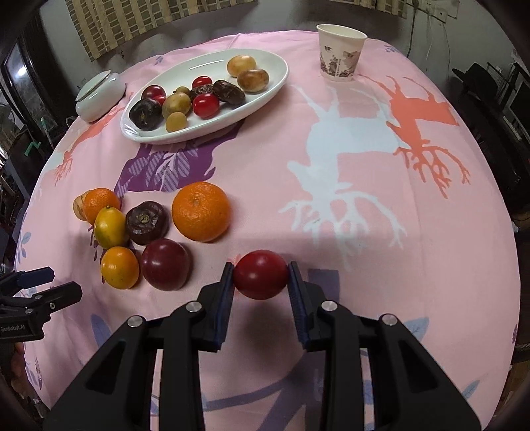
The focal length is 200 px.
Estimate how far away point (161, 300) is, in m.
0.146
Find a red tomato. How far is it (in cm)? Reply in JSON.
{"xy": [260, 278], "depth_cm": 10.7}
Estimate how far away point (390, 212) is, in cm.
15.0
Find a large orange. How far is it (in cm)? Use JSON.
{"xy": [201, 211], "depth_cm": 14.0}
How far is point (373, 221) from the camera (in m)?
0.150
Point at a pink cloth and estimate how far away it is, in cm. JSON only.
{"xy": [381, 232], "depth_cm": 14.5}
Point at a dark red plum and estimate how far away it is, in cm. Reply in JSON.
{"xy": [166, 268], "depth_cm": 13.0}
